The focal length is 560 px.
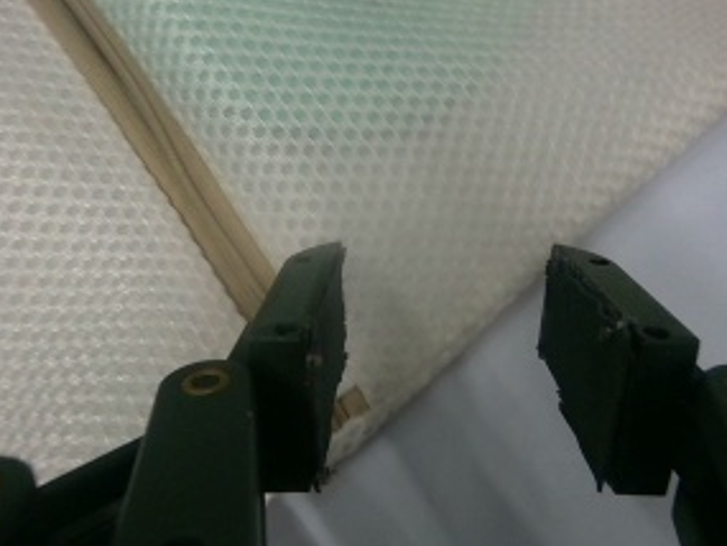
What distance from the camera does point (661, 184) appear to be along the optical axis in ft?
0.470

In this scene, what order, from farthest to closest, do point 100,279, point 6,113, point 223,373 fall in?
point 6,113, point 100,279, point 223,373

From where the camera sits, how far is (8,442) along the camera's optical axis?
0.327 ft

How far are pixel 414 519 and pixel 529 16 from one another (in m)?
0.136

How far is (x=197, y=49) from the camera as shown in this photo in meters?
0.142

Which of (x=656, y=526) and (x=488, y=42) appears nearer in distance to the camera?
(x=656, y=526)

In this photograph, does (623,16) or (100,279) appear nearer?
(100,279)

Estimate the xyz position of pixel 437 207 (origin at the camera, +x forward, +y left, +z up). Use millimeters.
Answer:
(135, -18, 16)

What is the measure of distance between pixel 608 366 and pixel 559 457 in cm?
5.9

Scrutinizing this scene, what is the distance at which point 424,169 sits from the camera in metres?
0.138

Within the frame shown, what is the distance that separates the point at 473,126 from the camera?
0.141 metres

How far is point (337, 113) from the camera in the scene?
141 millimetres

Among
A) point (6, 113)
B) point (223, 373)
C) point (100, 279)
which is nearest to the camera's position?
point (223, 373)

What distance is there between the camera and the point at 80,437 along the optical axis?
3.94 inches

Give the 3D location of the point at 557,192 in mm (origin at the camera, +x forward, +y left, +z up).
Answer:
(128, -46, 19)

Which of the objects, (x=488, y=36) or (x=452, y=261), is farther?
(x=488, y=36)

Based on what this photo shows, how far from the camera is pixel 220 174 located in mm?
135

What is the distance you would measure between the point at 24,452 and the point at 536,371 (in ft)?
0.347

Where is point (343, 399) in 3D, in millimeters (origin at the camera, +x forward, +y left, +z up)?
(111, 4, -25)

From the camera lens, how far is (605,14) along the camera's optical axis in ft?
0.505

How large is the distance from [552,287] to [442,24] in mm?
90

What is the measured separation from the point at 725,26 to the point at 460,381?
12.7 cm

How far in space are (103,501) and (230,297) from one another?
5.1 centimetres
